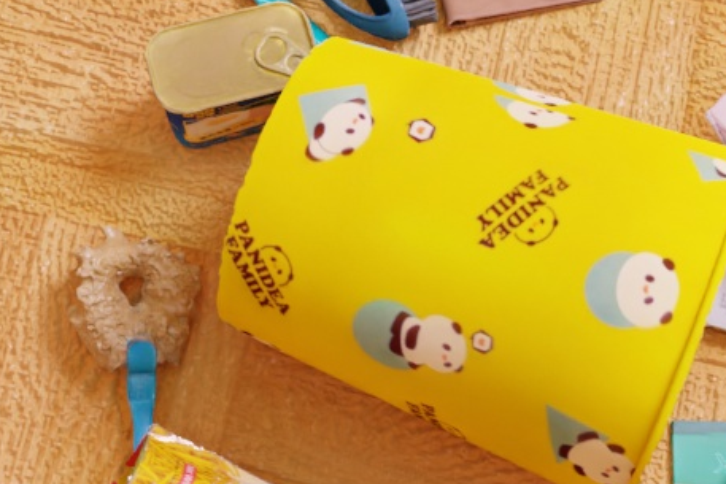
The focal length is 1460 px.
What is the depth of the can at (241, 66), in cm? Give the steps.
Edge pixels: (150, 82), (318, 39)
Actual span ~ 11.0 cm
Span in pixels = sqrt((318 - 150)**2 + (82 - 39)**2) = 173 px
Depth = focal length * actual span / span in pixels = 1460 * 11.0 / 173 = 92.8 cm
